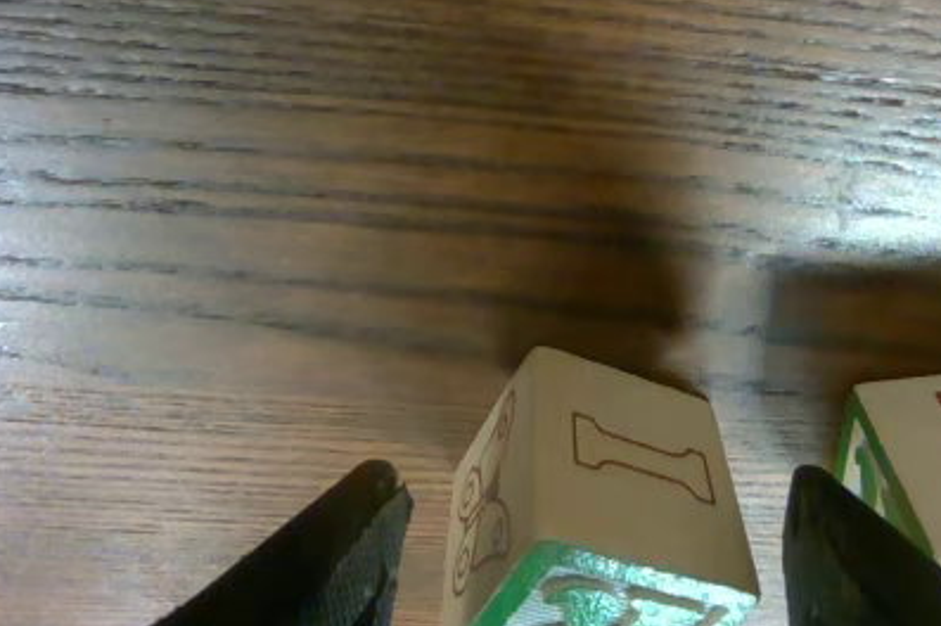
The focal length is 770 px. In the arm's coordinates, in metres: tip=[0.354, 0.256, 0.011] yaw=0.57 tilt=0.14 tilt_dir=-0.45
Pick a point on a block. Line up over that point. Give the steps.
Block: at (598, 539)
Spot straight below the gripper: (586, 502)
Error right in the picture ≈ 0.000 m
Error up in the picture ≈ 0.008 m, after correcting for the viewing angle (in raw pixels, the point is below the landing spot)
Picture right, in the arm's axes = (cos(yaw), sin(yaw)) = (cos(0.57), sin(0.57)) = (0.842, 0.540)
Picture up, in the arm's axes = (-sin(yaw), cos(yaw)) = (-0.540, 0.842)
Move = error right × picture right + error up × picture up = 0.000 × (0.842, 0.540) + 0.008 × (-0.540, 0.842) = (-0.004, 0.007) m
Target = tip + move = (0.354, 0.256) + (-0.004, 0.007) = (0.350, 0.263) m
Distance to move = √((-0.004)² + 0.007²) = 0.008 m
Lined up before moving (within 0.02 m)? 0.008 < 0.02, so yes
